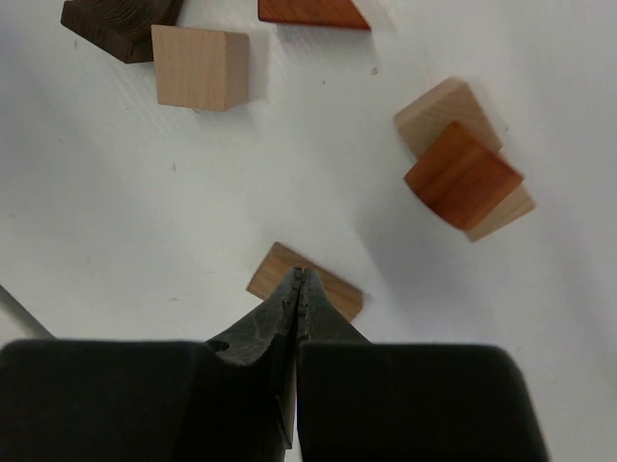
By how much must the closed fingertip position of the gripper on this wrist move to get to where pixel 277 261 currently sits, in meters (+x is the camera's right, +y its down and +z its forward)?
(-0.015, -0.001, 0.052)

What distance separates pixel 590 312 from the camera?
0.205 metres

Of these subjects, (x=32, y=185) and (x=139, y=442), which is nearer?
(x=139, y=442)

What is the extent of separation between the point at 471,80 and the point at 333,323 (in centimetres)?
13.0

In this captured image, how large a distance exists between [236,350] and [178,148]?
0.496 ft

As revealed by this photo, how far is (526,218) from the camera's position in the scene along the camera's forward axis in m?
0.186

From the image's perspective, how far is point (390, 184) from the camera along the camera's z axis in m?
0.188

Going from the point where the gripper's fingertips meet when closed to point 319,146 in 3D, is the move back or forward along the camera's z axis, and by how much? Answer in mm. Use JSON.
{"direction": "forward", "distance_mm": 35}

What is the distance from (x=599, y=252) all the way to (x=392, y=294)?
0.347 feet

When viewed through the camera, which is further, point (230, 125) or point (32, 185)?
point (32, 185)

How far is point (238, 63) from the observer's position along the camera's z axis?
0.159m

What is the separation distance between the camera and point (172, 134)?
0.630ft

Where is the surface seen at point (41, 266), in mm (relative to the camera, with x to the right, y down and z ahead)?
(-179, 24, 244)

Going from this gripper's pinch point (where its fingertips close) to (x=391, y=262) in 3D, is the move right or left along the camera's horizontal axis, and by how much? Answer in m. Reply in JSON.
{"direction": "right", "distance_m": 0.047}

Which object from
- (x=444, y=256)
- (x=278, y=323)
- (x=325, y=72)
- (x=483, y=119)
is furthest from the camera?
(x=444, y=256)

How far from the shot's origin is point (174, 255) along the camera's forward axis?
22.6 cm

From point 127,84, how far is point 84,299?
0.151 metres

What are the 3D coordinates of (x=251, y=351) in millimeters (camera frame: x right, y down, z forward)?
(-12, 23, 70)

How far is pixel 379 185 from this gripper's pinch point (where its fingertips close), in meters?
0.068

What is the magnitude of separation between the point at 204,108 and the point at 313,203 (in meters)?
0.072

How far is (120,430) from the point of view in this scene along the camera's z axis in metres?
0.029

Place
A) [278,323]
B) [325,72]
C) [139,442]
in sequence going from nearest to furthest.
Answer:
[139,442] → [278,323] → [325,72]

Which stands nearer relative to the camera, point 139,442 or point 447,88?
point 139,442

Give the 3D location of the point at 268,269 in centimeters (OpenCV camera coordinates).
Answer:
(-2.6, 2.2, 20.4)

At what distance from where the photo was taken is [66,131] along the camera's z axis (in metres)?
0.199

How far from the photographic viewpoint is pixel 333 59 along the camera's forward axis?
0.546 ft

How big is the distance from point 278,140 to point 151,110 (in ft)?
0.214
